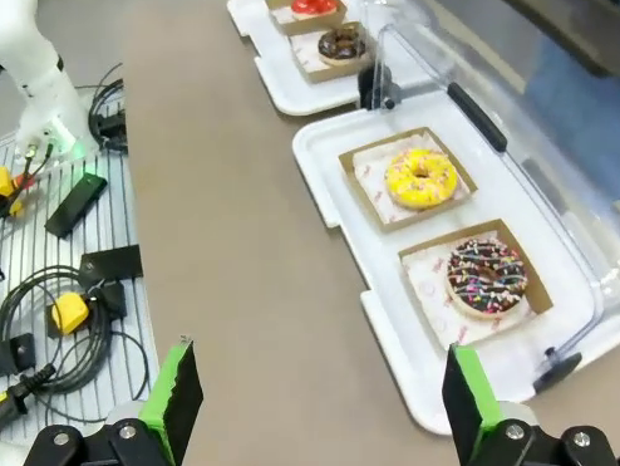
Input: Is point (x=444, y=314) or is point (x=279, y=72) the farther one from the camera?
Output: Point (x=279, y=72)
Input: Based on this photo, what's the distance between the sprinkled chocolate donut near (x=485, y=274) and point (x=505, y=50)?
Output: 230.6 cm
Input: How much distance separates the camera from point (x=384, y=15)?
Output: 56.9 cm
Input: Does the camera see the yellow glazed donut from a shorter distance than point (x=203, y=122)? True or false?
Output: True
